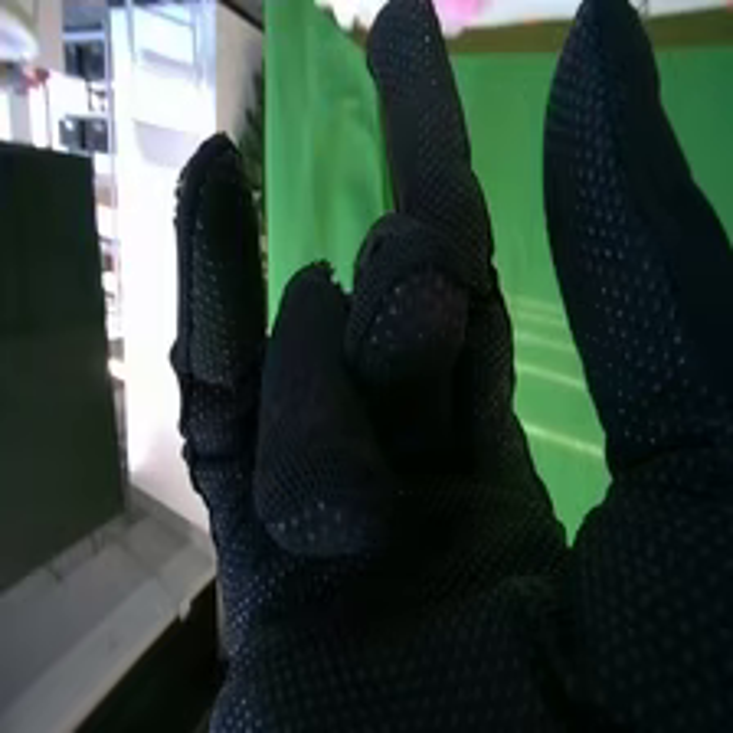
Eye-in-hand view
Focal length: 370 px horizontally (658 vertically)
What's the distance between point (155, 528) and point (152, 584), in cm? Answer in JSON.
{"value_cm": 47.3}

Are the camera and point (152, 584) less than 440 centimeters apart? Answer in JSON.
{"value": true}

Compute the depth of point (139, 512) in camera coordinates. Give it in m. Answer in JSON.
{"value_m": 3.617}

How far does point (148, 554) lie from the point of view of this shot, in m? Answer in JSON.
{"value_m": 3.279}

